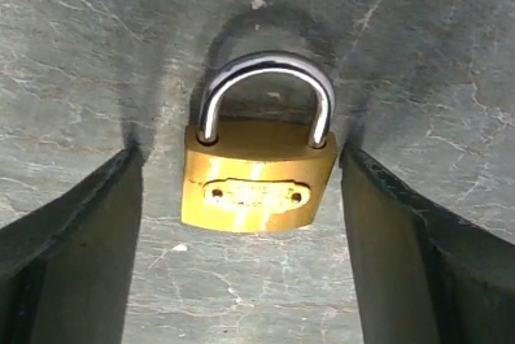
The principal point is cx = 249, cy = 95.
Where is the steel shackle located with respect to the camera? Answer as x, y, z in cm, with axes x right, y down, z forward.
(0.3, -0.7, 12.2)

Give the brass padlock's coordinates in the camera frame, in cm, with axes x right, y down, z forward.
(0.3, 1.6, 13.2)

